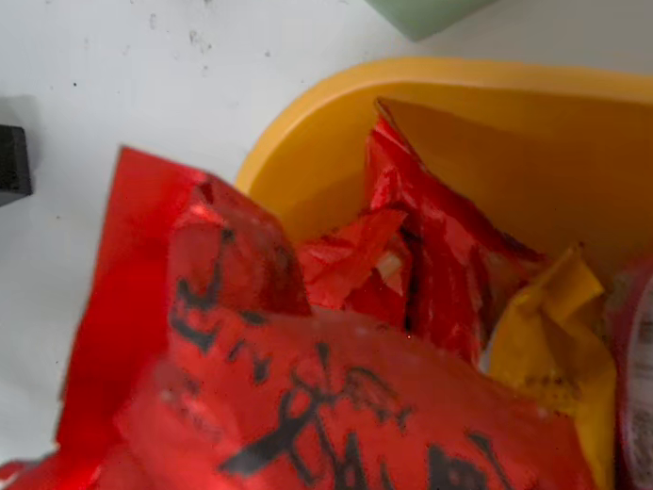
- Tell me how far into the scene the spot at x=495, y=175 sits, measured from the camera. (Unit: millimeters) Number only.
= 163
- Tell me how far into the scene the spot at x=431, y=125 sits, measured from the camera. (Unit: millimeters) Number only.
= 157
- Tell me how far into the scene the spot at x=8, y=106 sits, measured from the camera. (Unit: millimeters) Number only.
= 299
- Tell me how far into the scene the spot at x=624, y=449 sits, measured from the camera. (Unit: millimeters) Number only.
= 133
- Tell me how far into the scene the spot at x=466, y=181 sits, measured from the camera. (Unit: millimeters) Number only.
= 170
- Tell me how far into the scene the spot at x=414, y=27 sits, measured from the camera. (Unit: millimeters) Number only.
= 203
